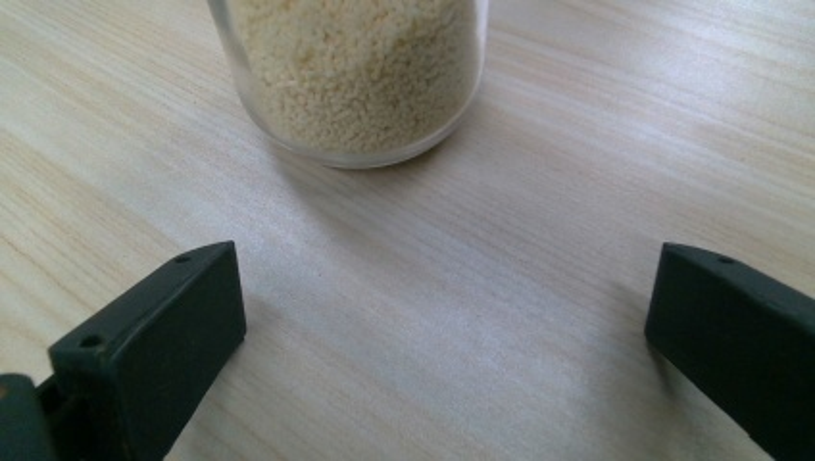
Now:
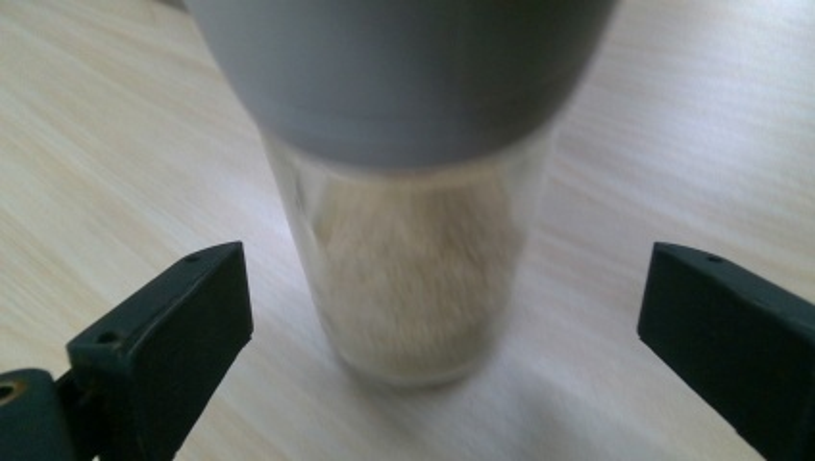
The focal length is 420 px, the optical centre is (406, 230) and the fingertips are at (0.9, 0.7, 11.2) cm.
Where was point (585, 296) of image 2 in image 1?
[565, 98]
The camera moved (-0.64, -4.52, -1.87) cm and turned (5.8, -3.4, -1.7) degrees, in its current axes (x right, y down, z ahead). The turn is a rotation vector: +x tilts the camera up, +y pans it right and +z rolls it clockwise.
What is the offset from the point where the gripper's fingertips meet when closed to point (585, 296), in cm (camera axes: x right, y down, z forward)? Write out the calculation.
Same point in image 1: (565, 98)
Lens distortion: small
Corrected for the turn = (565, 98) rotated by (-5.8, 3.4, 1.7) degrees = (593, 146)
Disparity in y = 146 - 296 = -150 px
Pixels from centre = 146 - 230 = -84 px
Depth = (focal length · move down - pixels from centre · move ahead) / disparity = (420 · (-4.52) - (-84) · (-1.87)) / (-150) = (-1898.4 - 157.08) / (-150) = -2055.48 / (-150) = 13.7 cm
Right of the camera = (x - centre x) · depth / focal length = (585 - 406) · 13.7 / 420 = 5.8 cm
Down from the camera = (y - centre y) · depth / focal length = (296 - 230) · 13.7 / 420 = 2.2 cm
Offset = (right, down, depth) - fingertips = (5.8, 2.2, 13.7) - (0.9, 0.7, 11.2) = (4.9, 1.5, 2.5) cm
If I closed now, would that point be between the fingertips? no
